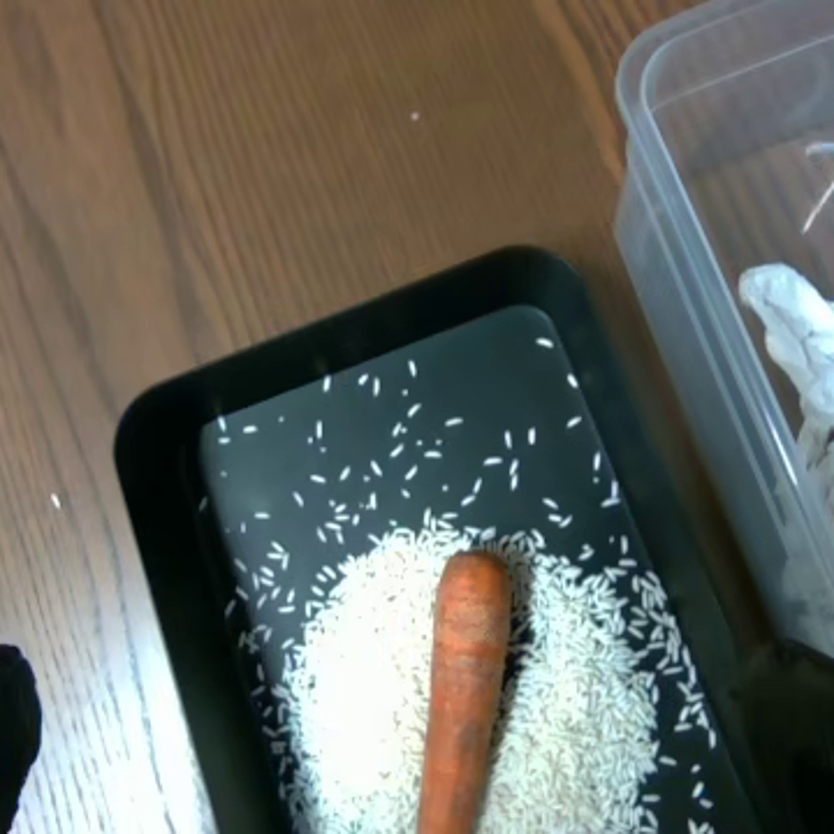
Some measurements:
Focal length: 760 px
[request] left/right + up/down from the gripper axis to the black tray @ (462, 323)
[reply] Right 3.3 cm and down 2.9 cm.
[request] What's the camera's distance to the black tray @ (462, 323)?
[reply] 31.0 cm.
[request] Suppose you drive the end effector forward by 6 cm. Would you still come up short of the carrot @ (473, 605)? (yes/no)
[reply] Yes.
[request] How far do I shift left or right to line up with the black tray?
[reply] Right 3.3 cm.
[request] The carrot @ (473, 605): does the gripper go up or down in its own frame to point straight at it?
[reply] Down.
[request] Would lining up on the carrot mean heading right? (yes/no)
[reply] Yes.
